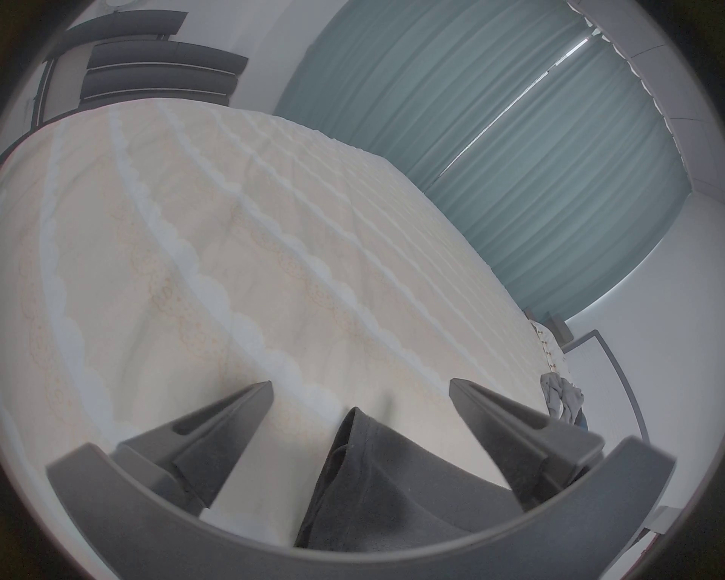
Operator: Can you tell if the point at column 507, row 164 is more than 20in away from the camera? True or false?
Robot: True
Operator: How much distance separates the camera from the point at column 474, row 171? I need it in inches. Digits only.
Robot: 44.3
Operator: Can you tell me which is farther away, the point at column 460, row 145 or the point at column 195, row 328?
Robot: point at column 460, row 145
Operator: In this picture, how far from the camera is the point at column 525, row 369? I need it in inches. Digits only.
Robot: 16.4
